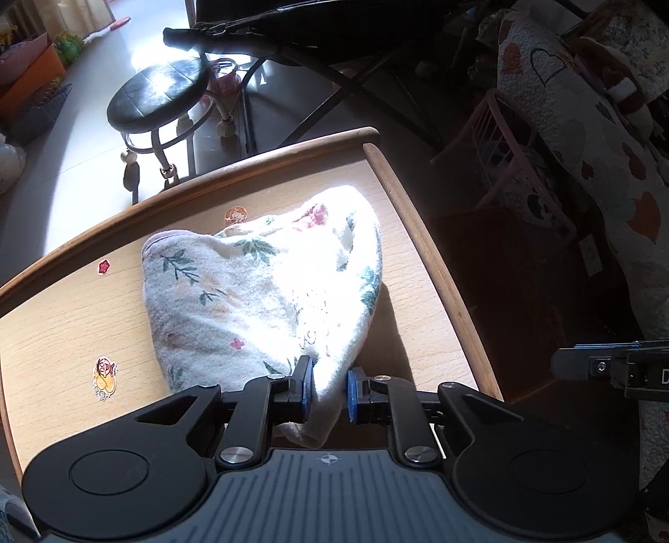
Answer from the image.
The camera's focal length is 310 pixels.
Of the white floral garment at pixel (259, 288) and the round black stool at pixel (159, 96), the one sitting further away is the round black stool.
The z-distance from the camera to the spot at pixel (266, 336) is 0.167 metres.
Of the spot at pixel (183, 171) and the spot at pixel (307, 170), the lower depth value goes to the spot at pixel (307, 170).
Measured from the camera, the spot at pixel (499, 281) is 0.630 metres away.
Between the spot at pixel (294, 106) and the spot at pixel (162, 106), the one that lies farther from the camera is the spot at pixel (294, 106).
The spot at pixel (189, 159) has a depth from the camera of 0.838 metres.
